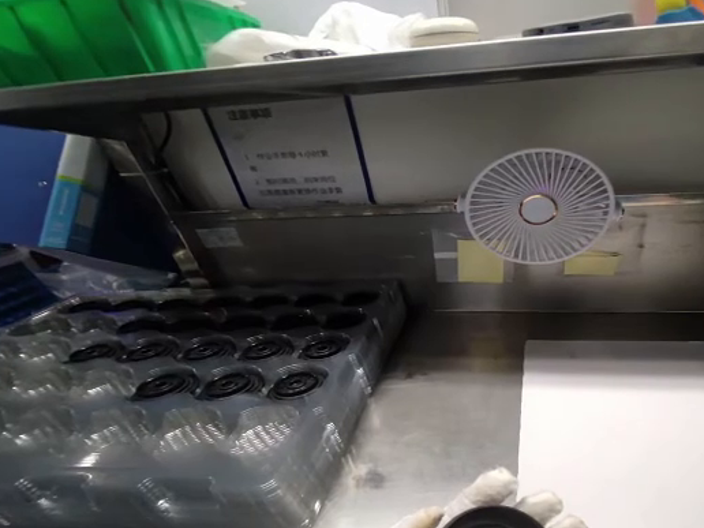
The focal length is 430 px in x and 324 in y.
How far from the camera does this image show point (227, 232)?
75.3 cm

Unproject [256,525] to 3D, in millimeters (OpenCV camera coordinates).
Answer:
(-76, 273, 330)

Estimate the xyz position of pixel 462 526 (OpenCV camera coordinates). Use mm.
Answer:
(53, 179, 191)

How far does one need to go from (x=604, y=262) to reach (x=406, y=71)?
0.397 metres

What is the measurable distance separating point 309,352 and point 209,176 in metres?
0.437

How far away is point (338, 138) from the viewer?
67.4 cm

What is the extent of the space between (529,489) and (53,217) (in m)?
0.695

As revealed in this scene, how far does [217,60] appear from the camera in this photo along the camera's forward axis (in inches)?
17.71

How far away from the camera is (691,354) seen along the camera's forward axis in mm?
436

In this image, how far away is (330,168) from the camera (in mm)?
704

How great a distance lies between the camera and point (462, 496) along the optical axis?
210 millimetres

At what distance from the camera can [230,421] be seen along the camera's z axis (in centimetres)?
41.9

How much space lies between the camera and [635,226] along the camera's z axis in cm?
50.1

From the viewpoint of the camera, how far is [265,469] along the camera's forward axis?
325 millimetres

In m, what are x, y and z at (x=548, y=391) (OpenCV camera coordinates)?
(0.219, 0.189, 0.428)
